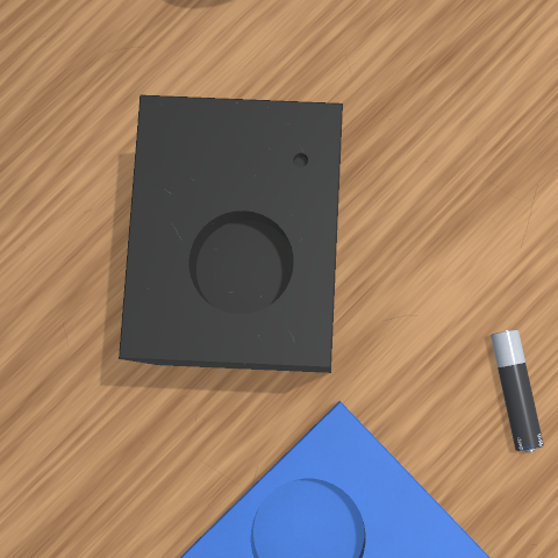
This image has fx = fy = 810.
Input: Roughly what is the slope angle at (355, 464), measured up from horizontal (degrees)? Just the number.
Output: 0
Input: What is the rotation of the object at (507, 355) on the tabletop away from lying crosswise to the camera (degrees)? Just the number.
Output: 80
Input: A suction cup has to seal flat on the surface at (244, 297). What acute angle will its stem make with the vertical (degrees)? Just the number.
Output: 0
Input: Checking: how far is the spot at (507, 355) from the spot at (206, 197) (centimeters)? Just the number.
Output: 13
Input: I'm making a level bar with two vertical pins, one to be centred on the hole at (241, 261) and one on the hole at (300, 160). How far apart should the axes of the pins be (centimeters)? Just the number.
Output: 4
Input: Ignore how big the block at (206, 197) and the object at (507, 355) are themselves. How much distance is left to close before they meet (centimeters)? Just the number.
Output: 6
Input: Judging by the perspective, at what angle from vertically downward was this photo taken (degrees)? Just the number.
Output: 9
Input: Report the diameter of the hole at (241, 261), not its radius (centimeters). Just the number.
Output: 3
